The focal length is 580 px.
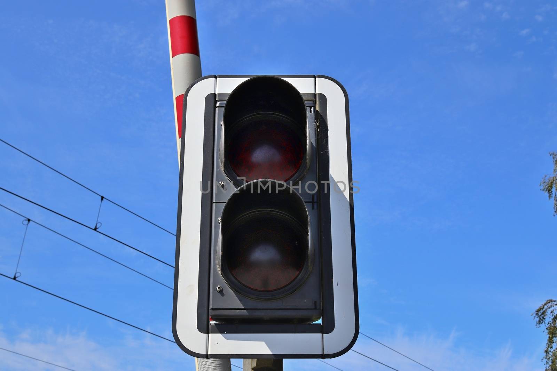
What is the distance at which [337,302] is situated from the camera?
7.09ft

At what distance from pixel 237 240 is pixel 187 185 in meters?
0.37

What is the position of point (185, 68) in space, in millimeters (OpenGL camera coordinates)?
(-523, 661, -3260)

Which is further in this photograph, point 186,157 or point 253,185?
point 186,157

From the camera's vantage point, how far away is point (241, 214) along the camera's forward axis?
2129 mm

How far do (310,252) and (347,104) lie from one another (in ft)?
2.69

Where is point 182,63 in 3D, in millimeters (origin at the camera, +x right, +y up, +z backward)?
(-542, 689, -3270)

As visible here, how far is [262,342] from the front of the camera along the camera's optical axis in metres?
2.11

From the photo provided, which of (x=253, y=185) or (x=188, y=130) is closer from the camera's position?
(x=253, y=185)

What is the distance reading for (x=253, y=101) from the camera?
2.38m

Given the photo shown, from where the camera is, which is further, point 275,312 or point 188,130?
point 188,130

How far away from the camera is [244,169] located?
2328 mm

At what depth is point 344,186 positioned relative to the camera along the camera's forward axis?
237cm

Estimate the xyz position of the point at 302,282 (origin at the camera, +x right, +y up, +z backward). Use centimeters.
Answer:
(9, -35, -207)

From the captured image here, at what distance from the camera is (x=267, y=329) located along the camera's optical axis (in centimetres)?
211

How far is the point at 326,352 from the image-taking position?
6.95 feet

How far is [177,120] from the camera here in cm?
312

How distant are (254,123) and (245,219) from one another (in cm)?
45

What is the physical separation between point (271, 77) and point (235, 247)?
27.9 inches

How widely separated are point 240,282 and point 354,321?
1.51 feet

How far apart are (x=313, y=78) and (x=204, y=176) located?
2.23ft
